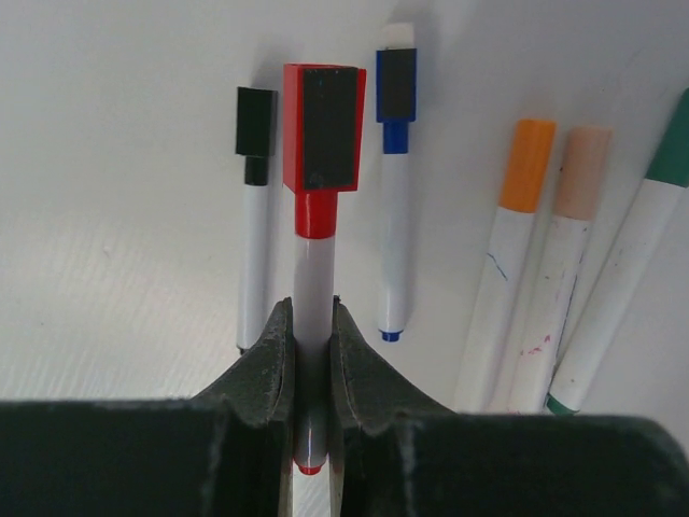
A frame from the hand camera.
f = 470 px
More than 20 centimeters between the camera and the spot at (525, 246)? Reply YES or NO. NO
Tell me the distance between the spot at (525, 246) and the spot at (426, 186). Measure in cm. It comes to 4.0 centimeters.
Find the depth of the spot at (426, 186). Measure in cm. Around 16.9 centimeters.
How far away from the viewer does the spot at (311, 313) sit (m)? Roughly 0.107 meters.
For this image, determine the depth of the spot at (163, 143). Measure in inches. 6.8 inches or so.
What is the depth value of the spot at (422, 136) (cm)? About 16.4 centimeters from the camera.
